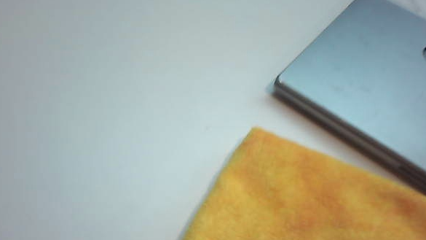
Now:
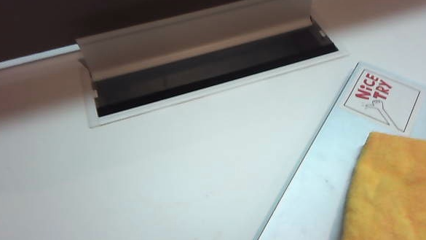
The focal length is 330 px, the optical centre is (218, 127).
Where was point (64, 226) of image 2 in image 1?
[60, 24]
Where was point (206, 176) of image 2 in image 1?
[228, 20]
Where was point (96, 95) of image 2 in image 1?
out of view
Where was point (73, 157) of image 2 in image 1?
out of view
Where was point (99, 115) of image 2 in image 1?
out of view
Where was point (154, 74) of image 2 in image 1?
out of view
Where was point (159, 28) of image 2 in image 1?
out of view
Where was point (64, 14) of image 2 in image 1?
out of view
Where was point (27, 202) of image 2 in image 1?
out of view
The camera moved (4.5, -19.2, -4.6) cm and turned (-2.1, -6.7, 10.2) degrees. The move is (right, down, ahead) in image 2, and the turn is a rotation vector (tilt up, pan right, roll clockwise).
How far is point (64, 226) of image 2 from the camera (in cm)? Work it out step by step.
Match in image 1: (60, 24)
Lens distortion: small
Without the rotation = (60, 24) rotated by (2.1, 6.7, -10.2) degrees = (88, 41)
Parallax in y = 41 - 226 = -185 px
Pixels from centre = 41 - 127 = -86 px
Depth = (focal length * move down - pixels from centre * move ahead) / parallax = (330 * (-19.2) - (-86) * (-4.6)) / (-185) = (-6336 - 395.6) / (-185) = -6731.6 / (-185) = 36.4 cm
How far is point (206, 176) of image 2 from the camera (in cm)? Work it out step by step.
Match in image 1: (228, 20)
Lens distortion: small
Without the rotation = (228, 20) rotated by (2.1, 6.7, -10.2) degrees = (246, 2)
Parallax in y = 2 - 176 = -174 px
Pixels from centre = 2 - 127 = -125 px
Depth = (focal length * move down - pixels from centre * move ahead) / parallax = (330 * (-19.2) - (-125) * (-4.6)) / (-174) = (-6336 - 575) / (-174) = -6911 / (-174) = 39.7 cm
